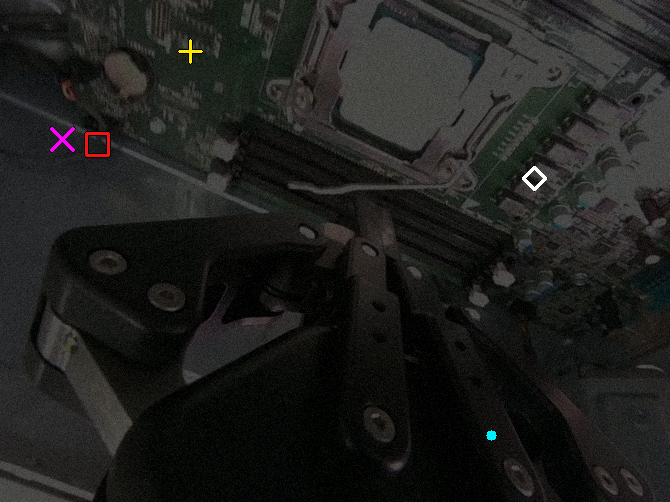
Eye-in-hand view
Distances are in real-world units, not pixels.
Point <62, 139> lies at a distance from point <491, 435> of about 232 millimetres.
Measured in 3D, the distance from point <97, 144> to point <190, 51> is 76 millimetres.
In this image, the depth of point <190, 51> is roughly 180 millimetres.
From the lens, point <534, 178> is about 178 millimetres away.
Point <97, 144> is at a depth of 214 millimetres.
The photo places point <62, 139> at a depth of 209 millimetres.
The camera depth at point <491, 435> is 72 millimetres.
